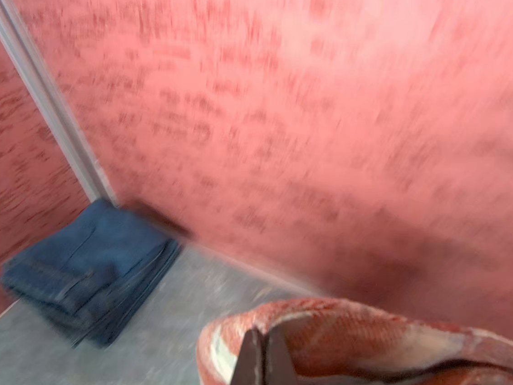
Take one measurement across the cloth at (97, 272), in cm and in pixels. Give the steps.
True span ≈ 19.7 cm
Opposite edges: (50, 236), (140, 305)
Apparent span = sqrt((140 - 50)^2 + (305 - 236)^2) = 113 px
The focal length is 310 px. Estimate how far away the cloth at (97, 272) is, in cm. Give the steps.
Distance from the camera = focal length * true span / apparent span = 310 * 19.7 / 113 = 54.0 cm
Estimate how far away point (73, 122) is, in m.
0.649
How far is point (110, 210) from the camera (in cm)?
60.3
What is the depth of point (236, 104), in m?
0.395
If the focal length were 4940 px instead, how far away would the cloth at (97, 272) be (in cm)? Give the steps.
Distance from the camera = focal length * true span / apparent span = 4940 * 19.7 / 113 = 861.2 cm
